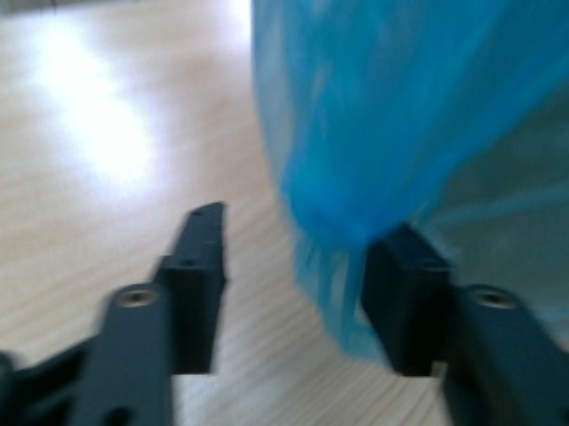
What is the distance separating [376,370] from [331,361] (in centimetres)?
1.6

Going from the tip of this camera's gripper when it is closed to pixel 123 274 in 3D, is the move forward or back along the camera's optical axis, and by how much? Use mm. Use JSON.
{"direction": "forward", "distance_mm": 45}

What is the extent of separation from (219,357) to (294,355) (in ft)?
0.090

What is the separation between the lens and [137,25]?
36.3cm

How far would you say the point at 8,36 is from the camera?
0.325 metres

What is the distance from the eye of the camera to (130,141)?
228mm

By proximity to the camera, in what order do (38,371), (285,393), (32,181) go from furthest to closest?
(32,181) > (285,393) > (38,371)

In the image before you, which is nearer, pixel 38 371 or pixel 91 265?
pixel 38 371

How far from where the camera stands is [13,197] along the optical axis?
0.607 feet

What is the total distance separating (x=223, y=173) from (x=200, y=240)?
133 mm

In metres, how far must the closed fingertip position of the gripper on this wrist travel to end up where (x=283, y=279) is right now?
0.056

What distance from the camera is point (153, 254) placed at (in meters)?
0.168

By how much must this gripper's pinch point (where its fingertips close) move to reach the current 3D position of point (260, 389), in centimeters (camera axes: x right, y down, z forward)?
(-0.9, 5.3, 1.8)

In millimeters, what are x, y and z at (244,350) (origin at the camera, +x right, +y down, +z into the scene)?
(-15, 51, 141)

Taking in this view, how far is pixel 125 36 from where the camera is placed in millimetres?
342

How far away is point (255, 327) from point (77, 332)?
2.63 inches

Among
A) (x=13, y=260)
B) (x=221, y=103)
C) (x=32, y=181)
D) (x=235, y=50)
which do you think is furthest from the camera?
(x=235, y=50)

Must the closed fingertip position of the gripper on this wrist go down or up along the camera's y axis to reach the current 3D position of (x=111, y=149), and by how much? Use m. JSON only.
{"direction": "up", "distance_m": 0.045}

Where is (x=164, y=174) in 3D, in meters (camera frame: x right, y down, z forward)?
(-0.066, -0.021, 0.208)

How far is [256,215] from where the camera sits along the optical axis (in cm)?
19.2

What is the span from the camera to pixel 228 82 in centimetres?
29.1

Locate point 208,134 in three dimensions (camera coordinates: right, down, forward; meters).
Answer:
(-0.048, -0.050, 0.240)

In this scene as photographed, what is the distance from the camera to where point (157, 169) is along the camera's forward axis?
21.1 cm

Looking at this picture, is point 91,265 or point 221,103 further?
point 221,103

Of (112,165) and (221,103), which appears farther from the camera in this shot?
(221,103)

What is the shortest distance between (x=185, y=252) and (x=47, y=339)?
96 millimetres

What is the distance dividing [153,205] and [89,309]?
2.44 inches
